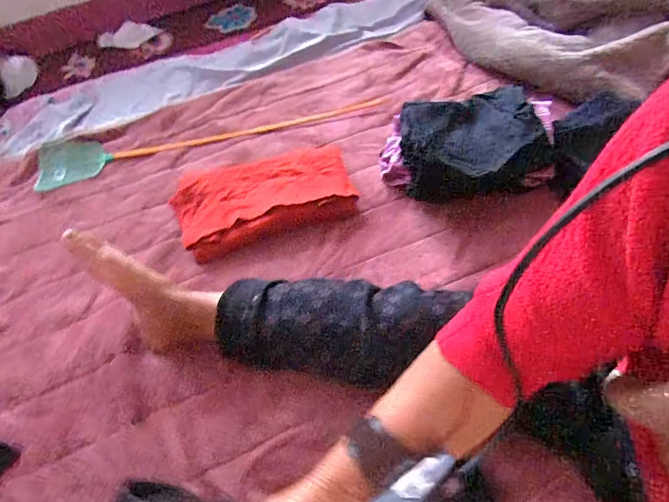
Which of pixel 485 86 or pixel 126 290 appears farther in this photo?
pixel 485 86

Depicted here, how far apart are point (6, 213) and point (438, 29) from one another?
1.061 m

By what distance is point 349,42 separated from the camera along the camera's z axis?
1113 millimetres

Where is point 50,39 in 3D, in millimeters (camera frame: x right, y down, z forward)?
(-747, -556, 1146)

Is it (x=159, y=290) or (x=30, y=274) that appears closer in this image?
(x=159, y=290)

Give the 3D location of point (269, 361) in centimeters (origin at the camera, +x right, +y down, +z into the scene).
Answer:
(-8.9, 15.2, 59.6)

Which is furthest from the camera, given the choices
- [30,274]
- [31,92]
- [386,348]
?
[31,92]

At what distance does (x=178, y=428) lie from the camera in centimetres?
57.6

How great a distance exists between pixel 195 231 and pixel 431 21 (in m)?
0.825

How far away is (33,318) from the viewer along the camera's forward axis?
2.271 feet

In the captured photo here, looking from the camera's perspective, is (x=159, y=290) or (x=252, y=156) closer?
(x=159, y=290)

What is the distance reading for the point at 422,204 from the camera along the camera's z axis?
2.562 feet

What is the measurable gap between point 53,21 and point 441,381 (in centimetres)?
135.6

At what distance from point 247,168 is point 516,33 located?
0.674 metres

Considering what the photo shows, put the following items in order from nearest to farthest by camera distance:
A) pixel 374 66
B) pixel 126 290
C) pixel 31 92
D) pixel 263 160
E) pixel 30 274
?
pixel 126 290 < pixel 30 274 < pixel 263 160 < pixel 374 66 < pixel 31 92

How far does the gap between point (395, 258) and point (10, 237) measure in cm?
70.8

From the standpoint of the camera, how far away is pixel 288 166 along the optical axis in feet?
2.756

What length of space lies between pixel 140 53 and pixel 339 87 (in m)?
0.630

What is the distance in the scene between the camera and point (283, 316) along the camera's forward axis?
1.966 feet

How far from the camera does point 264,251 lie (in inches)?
29.03

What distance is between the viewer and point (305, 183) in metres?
0.806

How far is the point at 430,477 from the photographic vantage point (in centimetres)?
31.3

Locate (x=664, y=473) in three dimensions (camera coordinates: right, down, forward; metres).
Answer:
(0.242, 0.164, 0.320)
